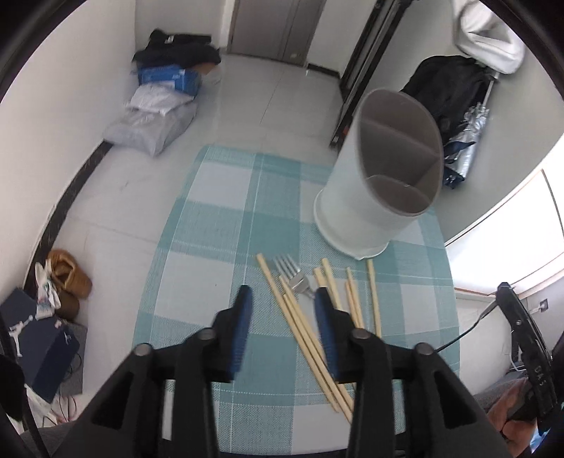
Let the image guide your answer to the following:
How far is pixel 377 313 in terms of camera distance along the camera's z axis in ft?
0.760

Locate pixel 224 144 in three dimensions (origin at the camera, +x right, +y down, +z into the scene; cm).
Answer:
(-25.9, -43.6, 90.0)

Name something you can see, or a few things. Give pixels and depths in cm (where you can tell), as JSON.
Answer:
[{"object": "grey-white utensil holder", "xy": [353, 208], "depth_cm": 20.1}, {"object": "blue box", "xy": [42, 352]}, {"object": "metal fork", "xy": [295, 278], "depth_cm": 23.4}, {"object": "checked teal tablecloth", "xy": [226, 218], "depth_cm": 24.8}]

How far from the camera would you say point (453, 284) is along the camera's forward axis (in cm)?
28.2

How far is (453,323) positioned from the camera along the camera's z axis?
0.806 ft

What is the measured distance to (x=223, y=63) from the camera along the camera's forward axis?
1.449 metres

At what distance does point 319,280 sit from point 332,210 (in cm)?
7.9

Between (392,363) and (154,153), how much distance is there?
976 mm

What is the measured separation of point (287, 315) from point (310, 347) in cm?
4.1

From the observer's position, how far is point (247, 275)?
22.3 cm

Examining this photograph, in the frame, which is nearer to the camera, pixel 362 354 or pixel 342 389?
pixel 362 354

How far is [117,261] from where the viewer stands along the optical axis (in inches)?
22.24

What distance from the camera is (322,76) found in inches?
67.39

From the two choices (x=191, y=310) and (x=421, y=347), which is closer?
(x=421, y=347)

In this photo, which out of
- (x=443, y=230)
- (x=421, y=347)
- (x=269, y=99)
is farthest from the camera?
(x=269, y=99)

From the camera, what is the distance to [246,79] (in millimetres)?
1319

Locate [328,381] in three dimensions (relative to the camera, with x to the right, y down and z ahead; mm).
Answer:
(47, 142, 184)

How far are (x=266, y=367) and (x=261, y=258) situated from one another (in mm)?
114
